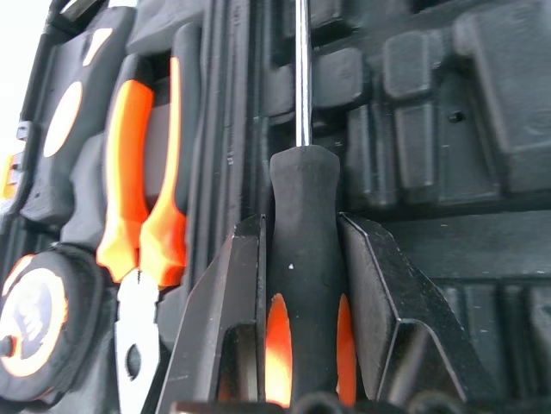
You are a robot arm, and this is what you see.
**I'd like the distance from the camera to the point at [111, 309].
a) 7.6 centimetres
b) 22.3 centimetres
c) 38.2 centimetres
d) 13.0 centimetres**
d) 13.0 centimetres

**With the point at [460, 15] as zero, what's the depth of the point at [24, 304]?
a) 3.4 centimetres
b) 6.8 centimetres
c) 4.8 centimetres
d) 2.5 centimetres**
c) 4.8 centimetres

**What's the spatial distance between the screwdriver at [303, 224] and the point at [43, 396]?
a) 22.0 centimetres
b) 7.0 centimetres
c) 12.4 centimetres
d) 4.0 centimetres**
c) 12.4 centimetres

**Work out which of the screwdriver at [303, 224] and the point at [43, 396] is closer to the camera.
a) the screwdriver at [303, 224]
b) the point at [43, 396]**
a) the screwdriver at [303, 224]

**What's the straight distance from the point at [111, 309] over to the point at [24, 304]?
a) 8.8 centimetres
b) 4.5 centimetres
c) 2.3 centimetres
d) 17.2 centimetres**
b) 4.5 centimetres

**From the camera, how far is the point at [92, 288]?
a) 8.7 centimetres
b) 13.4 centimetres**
b) 13.4 centimetres

